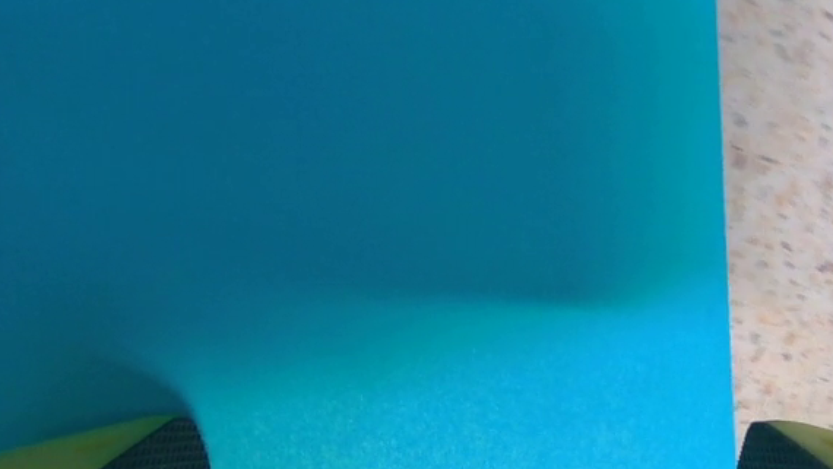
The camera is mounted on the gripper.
[request] How far must the fingertips go to be at the sheet at (360, 178) (millimeters)? Answer in a sentence.
[reply] The gap between the jaw tips and the sheet at (360, 178) is about 47 mm.
